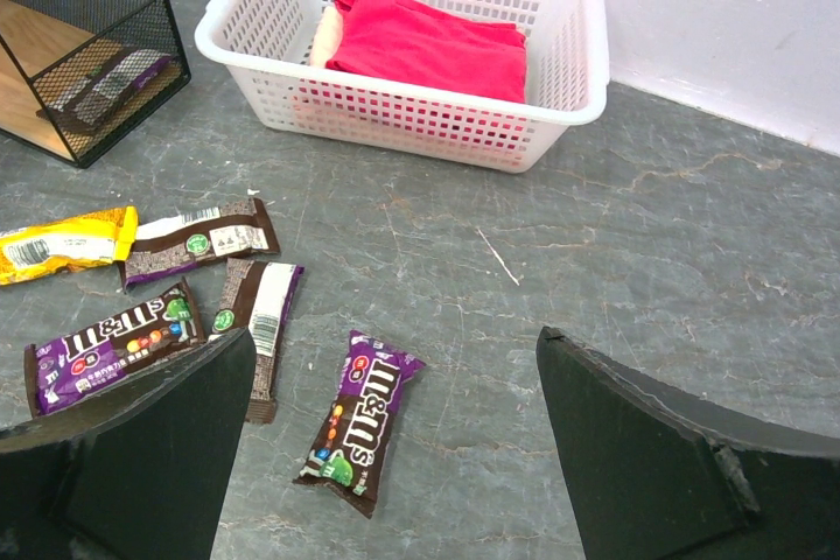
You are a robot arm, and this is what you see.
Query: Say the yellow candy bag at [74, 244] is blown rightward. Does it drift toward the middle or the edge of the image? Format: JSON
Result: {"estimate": "the middle"}
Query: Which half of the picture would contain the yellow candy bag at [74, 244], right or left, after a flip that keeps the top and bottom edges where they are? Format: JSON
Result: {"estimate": "right"}
